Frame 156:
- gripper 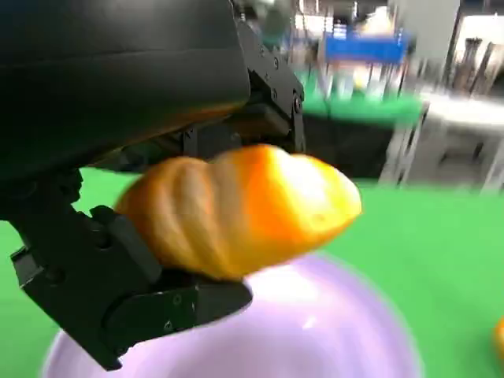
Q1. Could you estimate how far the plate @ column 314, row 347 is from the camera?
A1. 7.7in

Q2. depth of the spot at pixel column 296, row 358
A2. 7.4in

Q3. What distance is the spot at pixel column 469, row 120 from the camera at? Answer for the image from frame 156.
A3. 35.5in

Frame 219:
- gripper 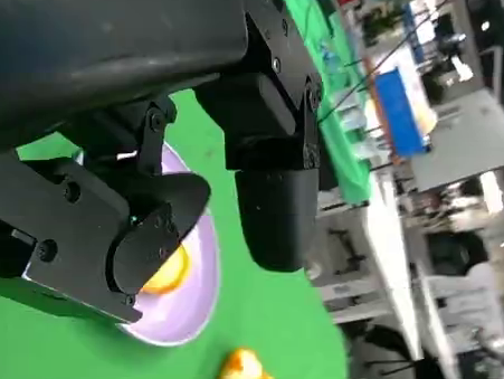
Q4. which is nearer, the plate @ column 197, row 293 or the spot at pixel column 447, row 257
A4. the plate @ column 197, row 293

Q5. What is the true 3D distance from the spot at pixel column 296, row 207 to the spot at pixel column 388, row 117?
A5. 42.8in

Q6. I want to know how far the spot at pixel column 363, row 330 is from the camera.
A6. 125.9in

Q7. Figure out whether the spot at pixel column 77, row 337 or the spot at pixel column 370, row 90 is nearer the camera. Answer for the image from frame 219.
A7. the spot at pixel column 77, row 337

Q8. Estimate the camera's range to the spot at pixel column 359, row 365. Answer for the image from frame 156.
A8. 7.2in

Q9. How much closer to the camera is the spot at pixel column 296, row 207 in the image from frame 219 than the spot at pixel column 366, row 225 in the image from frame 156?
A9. 8.3in

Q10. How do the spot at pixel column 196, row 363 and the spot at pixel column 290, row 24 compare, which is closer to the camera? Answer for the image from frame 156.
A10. the spot at pixel column 196, row 363

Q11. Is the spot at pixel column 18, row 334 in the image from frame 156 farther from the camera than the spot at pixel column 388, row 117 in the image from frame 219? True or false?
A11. false

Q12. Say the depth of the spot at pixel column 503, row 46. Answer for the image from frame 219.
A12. 185.4in

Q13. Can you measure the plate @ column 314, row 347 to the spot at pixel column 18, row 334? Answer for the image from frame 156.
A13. 7.4in

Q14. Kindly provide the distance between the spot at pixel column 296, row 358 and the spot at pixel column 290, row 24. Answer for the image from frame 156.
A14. 59.8in

